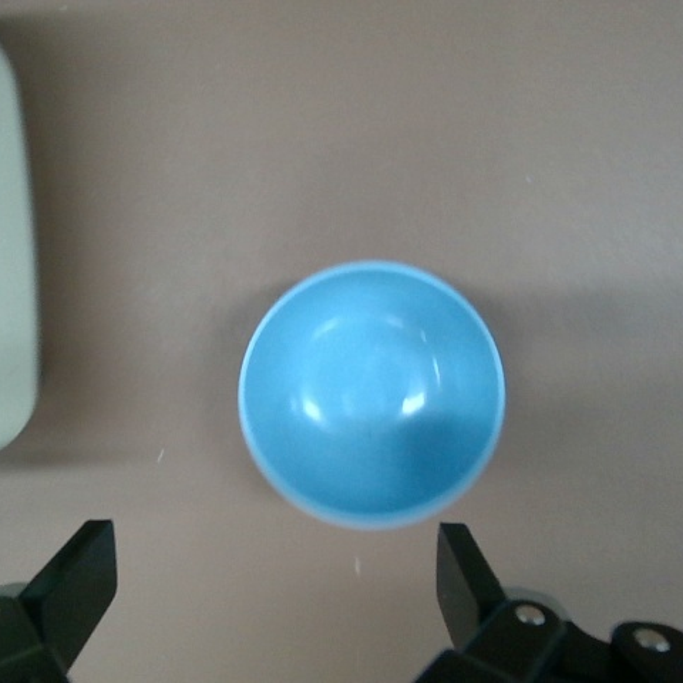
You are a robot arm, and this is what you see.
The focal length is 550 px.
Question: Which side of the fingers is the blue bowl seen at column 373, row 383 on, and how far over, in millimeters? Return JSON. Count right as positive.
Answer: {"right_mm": 47}

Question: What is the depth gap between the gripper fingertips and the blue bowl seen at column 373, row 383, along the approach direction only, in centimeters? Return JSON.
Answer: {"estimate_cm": 16.0}

